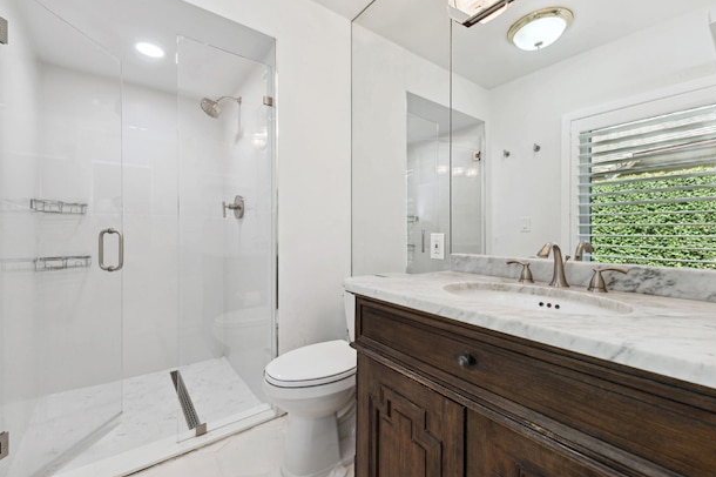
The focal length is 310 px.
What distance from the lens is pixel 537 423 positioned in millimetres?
594

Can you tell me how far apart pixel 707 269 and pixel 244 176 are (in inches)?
84.1

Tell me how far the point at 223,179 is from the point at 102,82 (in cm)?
89

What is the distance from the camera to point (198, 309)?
224 centimetres

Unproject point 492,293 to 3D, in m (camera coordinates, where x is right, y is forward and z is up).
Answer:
(0.48, 1.13, -0.19)

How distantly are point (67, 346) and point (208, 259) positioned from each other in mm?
872

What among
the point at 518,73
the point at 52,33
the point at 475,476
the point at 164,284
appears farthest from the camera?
the point at 164,284

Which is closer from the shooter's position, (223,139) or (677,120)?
(677,120)

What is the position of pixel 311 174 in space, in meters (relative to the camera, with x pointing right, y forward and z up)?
(-0.28, 1.90, 0.39)

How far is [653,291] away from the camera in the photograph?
0.96 meters

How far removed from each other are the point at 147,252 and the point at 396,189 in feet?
6.28

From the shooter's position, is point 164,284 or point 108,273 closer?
point 108,273

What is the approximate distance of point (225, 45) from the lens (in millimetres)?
1857

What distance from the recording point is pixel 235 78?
6.56 feet

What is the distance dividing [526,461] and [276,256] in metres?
1.44

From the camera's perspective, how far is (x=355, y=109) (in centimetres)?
208

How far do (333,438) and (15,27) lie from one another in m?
2.26

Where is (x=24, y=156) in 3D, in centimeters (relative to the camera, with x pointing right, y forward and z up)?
(-156, 145, 38)

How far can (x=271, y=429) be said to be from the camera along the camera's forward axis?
1643 millimetres

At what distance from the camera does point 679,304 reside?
814 millimetres

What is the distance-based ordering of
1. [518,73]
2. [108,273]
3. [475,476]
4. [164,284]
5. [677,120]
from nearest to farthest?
[475,476] → [677,120] → [518,73] → [108,273] → [164,284]

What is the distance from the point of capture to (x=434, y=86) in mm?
1702

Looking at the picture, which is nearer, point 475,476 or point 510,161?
point 475,476
